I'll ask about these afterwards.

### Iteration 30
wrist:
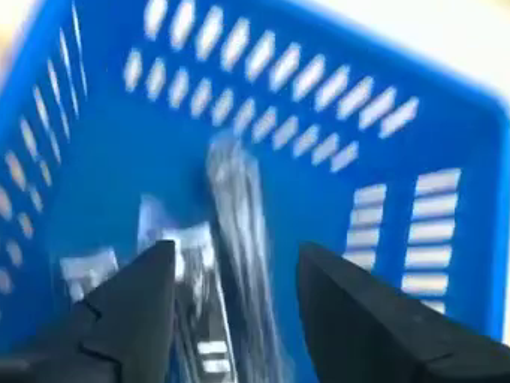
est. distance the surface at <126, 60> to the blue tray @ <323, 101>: 57 millimetres
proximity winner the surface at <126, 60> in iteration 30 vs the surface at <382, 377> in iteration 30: the surface at <382, 377> in iteration 30

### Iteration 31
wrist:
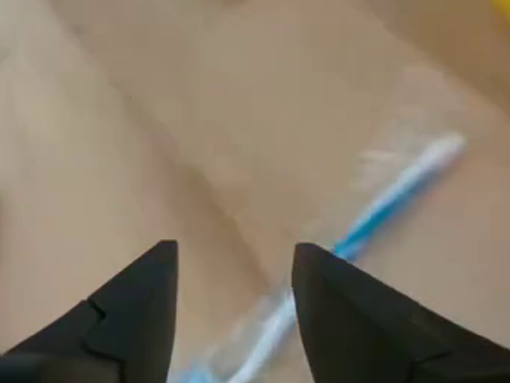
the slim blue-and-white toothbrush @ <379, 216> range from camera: 186 millimetres

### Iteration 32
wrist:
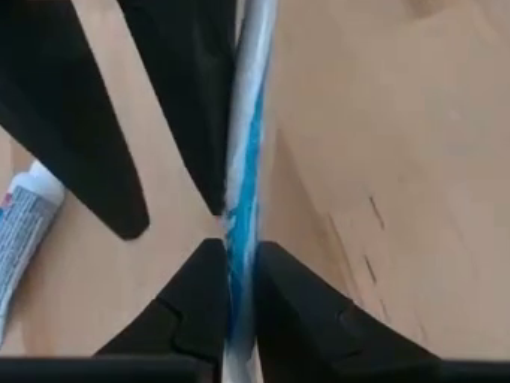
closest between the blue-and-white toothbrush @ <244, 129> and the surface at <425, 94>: the blue-and-white toothbrush @ <244, 129>

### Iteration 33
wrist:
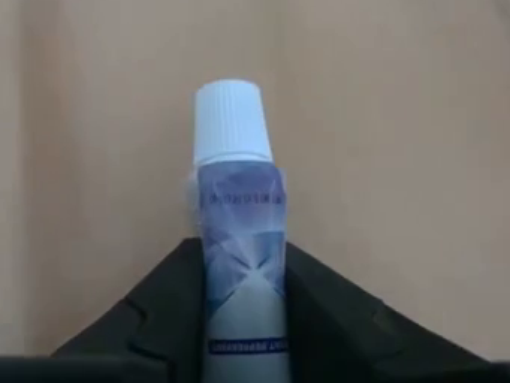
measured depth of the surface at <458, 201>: 118 millimetres
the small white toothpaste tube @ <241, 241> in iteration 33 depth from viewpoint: 89 millimetres
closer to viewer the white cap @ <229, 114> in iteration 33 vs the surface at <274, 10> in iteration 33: the white cap @ <229, 114> in iteration 33

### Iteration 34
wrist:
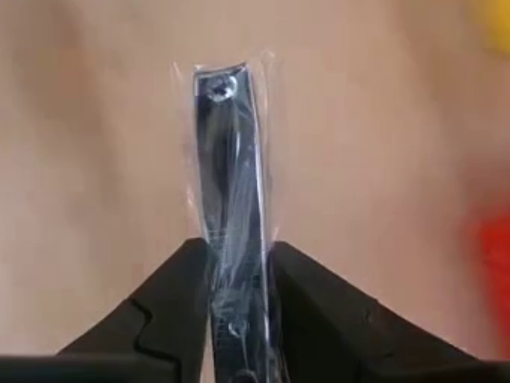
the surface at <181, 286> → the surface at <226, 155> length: 32 millimetres

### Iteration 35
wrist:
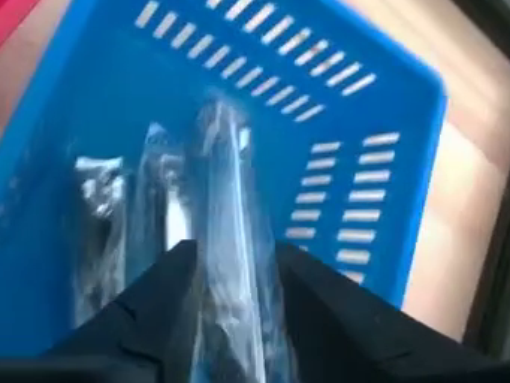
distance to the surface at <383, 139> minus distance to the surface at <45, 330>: 29 millimetres
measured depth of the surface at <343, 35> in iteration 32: 219 millimetres
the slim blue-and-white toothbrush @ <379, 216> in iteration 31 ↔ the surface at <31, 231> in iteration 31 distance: 172 millimetres
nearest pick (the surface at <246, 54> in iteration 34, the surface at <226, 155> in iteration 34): the surface at <226, 155> in iteration 34
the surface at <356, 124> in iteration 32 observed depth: 200 millimetres
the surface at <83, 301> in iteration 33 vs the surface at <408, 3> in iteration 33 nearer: the surface at <83, 301> in iteration 33
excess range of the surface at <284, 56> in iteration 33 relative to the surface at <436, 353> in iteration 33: 56 millimetres
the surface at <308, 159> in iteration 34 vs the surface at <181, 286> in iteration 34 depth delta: 80 millimetres
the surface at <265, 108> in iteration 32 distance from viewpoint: 217 millimetres
